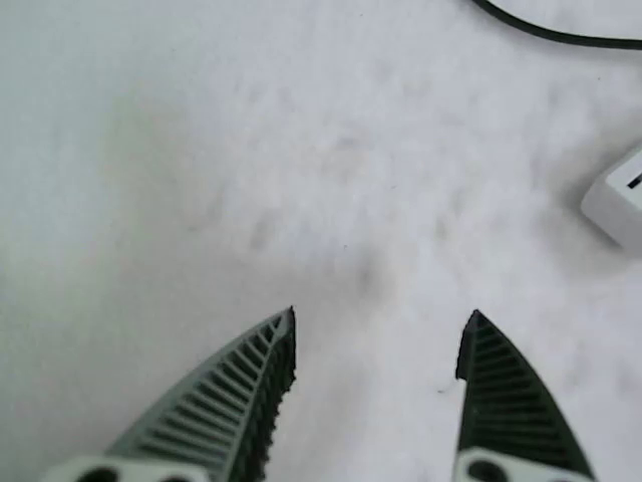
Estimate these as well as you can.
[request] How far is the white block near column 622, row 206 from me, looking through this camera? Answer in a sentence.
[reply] I'd estimate 13.2 cm.
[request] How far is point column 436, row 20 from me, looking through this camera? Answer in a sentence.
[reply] I'd estimate 15.6 cm.
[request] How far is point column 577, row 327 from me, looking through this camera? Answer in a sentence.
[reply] I'd estimate 13.9 cm.
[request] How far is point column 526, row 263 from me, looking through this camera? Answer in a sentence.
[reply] I'd estimate 14.3 cm.
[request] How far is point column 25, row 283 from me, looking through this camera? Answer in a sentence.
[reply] I'd estimate 16.8 cm.
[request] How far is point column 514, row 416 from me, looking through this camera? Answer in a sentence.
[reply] I'd estimate 9.6 cm.
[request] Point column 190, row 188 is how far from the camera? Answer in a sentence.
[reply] I'd estimate 16.3 cm.
